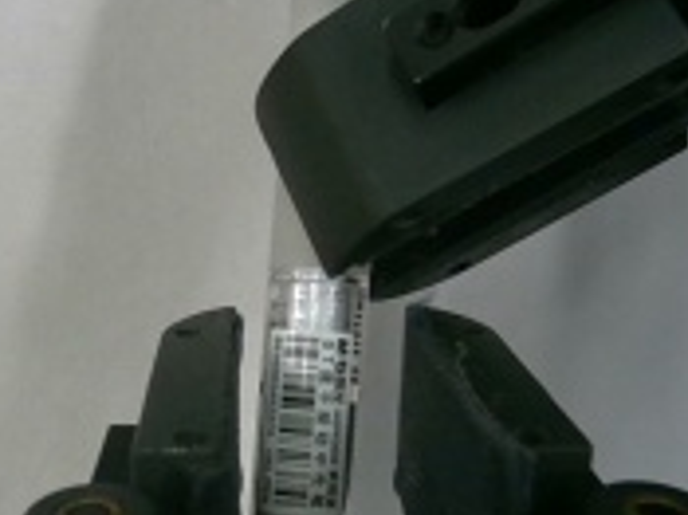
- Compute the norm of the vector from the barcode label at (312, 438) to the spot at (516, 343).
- Close to 8.7 cm.
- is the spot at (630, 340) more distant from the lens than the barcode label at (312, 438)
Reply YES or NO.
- YES.
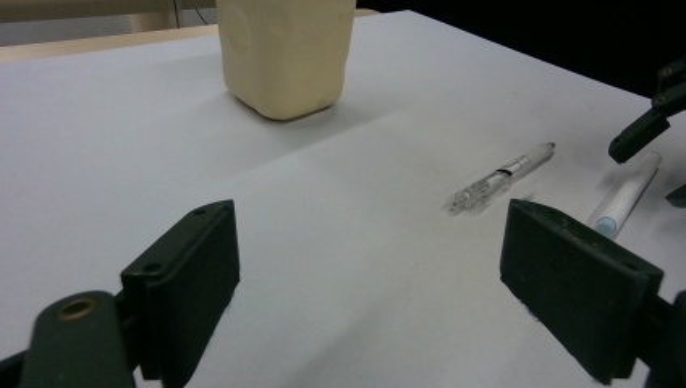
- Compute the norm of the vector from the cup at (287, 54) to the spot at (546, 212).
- Close to 20.2 cm.
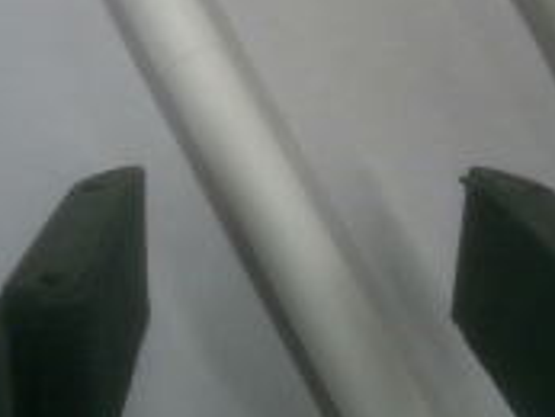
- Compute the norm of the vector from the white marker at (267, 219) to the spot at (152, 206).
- Close to 2.2 cm.
